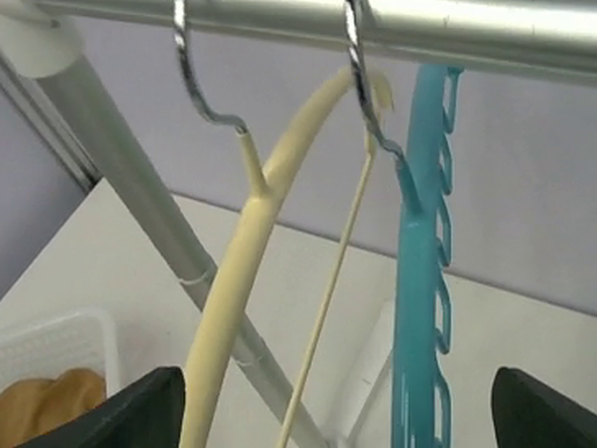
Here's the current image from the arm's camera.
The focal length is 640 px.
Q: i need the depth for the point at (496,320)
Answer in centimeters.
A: 65.6 cm
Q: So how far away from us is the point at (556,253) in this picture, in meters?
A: 0.585 m
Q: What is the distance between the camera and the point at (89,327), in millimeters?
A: 684 mm
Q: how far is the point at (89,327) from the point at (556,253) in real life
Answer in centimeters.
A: 47.9 cm
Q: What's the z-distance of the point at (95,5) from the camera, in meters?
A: 0.187 m
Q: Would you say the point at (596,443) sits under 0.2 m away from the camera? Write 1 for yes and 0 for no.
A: 1
